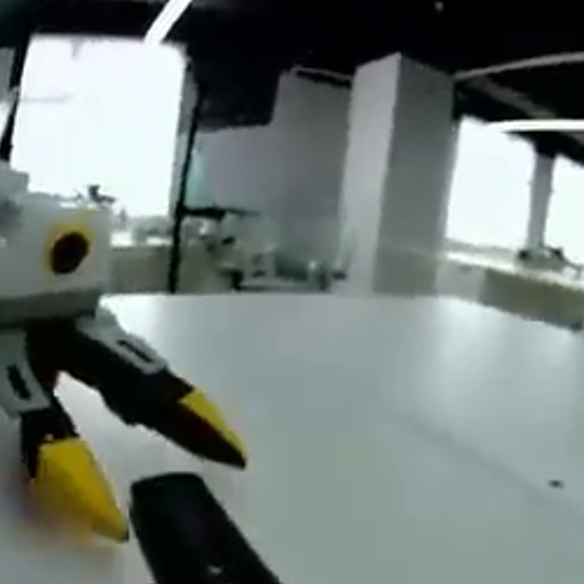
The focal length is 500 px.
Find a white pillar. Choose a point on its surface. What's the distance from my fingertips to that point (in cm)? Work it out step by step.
Where the fingertips would meet: pixel (398, 563), depth ≈ 12.8 cm
White pillar: pixel (404, 127), depth ≈ 366.5 cm
Forward = object depth − fingertip depth = 366.5 − 12.8 = 353.7 cm
Right of the fingertips ≈ 36.8 cm
Down from the fingertips ≈ -193.8 cm
Straight-line distance = √(forward² + right² + down²) = √(353.7² + 36.8² + (-193.8)²) = 405.0 cm
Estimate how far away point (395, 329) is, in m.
0.718
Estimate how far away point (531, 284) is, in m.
2.996
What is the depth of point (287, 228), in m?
3.291
